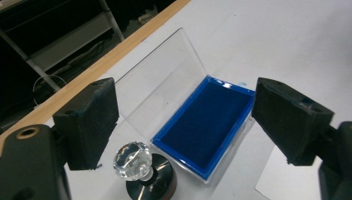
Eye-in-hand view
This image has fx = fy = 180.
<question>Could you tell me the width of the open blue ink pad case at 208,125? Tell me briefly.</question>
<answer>That'd be about 0.084 m.</answer>
